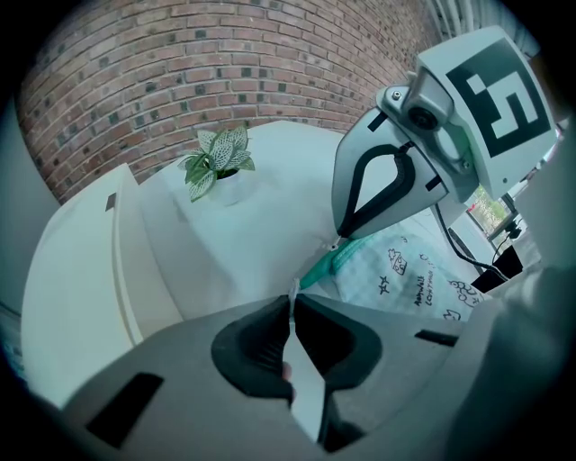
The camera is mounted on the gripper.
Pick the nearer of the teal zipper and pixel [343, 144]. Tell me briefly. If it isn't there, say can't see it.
Pixel [343, 144] sits closer.
